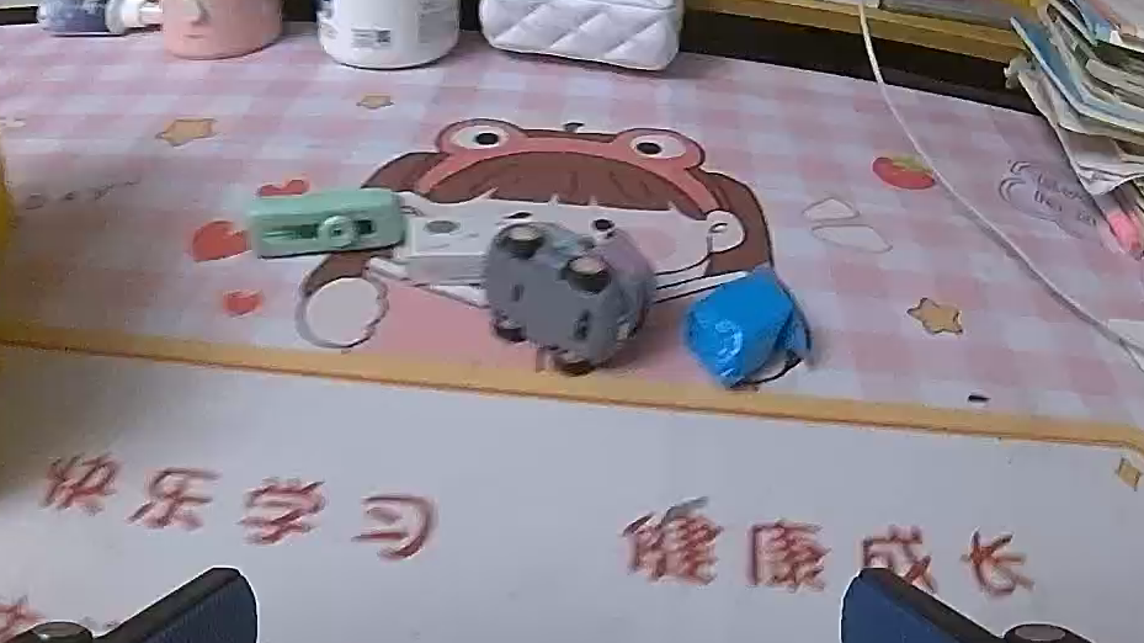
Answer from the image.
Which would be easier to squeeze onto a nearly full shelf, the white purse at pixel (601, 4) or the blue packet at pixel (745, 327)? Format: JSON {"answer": "the blue packet"}
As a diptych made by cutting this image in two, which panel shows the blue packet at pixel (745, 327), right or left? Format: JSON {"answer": "right"}
